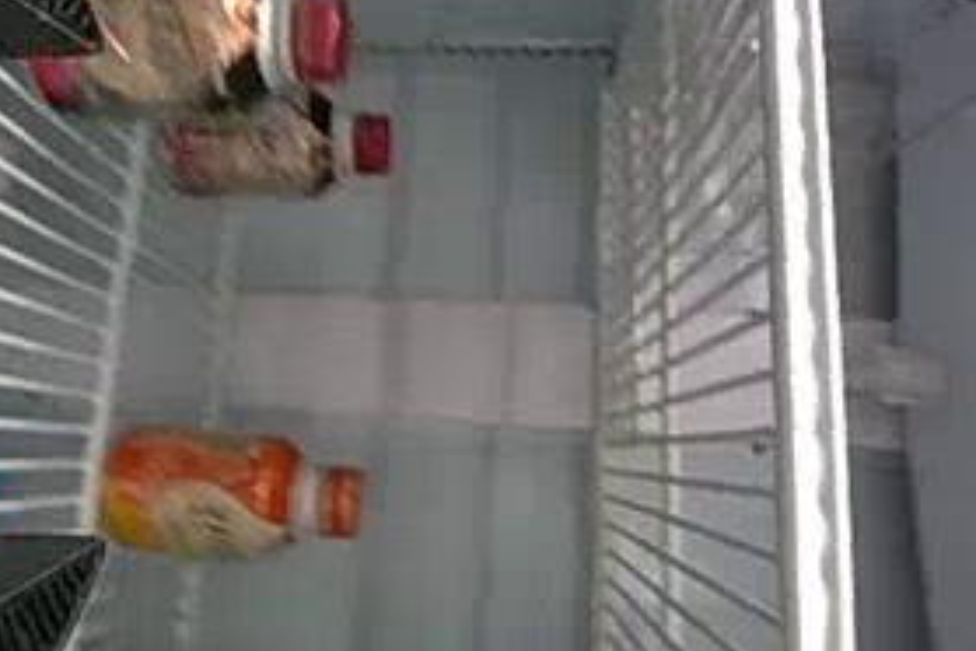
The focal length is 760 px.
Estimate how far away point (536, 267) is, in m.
0.562
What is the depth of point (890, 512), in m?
0.491
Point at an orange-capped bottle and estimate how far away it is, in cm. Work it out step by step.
Location: (211, 495)
Endpoints: (103, 493), (362, 493)
Span in the image = 362 − 103 = 259 px
Physical span ≈ 13.0 cm
Depth = focal length × physical span / span in the image = 760 × 13.0 / 259 = 38.1 cm
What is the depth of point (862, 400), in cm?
49.1
